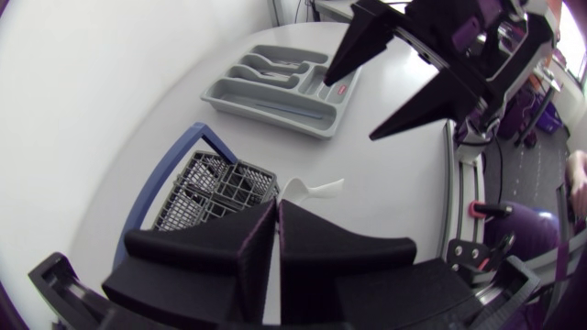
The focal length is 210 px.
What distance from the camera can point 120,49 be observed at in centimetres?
45.2

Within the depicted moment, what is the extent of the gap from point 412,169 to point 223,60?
72.8 centimetres

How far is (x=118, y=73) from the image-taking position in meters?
0.479

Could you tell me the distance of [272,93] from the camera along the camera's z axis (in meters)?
0.489

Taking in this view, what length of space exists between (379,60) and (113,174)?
3.040 ft

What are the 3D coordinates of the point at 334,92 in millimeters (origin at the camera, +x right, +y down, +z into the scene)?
(125, -146, 504)

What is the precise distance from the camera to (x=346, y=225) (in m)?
0.321

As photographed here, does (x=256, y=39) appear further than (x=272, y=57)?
Yes

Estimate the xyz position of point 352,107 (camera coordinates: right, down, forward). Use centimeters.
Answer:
(16.1, -9.9, 46.8)

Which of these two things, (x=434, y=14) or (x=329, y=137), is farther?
(x=329, y=137)

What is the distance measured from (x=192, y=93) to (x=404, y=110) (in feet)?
2.193

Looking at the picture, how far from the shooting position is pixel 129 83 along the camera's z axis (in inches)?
20.89

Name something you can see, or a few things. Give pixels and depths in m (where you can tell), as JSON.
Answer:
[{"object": "utensil", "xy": [315, 191]}, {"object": "organizer", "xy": [274, 87], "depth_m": 0.479}, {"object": "basket", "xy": [211, 187], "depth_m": 0.271}]

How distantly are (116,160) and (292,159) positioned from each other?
0.590m

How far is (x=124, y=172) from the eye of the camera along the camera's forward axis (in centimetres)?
49.1

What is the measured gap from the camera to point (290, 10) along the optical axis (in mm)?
1102

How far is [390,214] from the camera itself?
0.314 meters

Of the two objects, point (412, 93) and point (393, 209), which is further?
point (412, 93)
